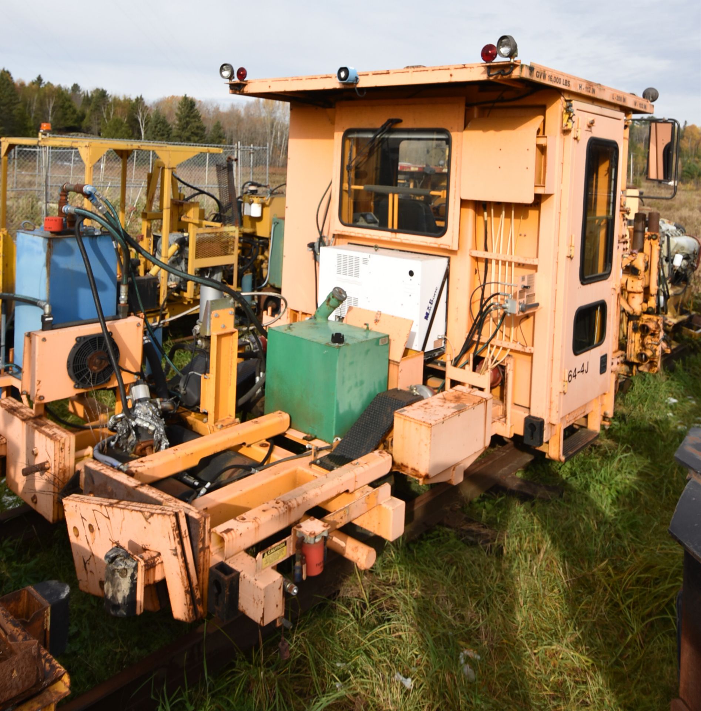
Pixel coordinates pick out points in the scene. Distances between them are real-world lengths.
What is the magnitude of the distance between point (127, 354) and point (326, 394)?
112cm

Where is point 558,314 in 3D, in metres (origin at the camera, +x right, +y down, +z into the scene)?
(1.25, -0.24, 4.44)

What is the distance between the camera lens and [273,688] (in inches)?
118

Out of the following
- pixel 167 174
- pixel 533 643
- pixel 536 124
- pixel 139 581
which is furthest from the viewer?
pixel 167 174

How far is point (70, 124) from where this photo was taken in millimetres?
42469

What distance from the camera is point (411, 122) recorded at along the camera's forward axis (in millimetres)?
4699

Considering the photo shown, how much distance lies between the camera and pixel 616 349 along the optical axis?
18.4 feet

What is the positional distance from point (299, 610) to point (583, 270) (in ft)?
8.98

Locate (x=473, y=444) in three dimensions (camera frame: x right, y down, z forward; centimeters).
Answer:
(66, 48, 396)

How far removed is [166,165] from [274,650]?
636 cm

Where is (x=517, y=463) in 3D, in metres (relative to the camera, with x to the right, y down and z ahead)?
(1.13, 0.73, 4.97)

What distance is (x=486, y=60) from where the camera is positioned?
3.71m

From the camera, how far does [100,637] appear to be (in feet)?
10.8

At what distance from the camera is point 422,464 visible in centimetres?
359

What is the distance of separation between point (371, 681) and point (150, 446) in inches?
65.2

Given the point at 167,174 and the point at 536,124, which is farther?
the point at 167,174

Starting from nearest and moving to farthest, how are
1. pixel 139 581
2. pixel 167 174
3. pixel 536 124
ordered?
1. pixel 139 581
2. pixel 536 124
3. pixel 167 174

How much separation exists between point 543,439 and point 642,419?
2137 millimetres

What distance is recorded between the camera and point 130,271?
4.27 meters

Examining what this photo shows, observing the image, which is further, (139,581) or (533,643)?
(533,643)

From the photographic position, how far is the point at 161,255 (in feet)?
28.0

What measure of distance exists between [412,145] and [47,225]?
89.2 inches

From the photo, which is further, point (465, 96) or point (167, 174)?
point (167, 174)
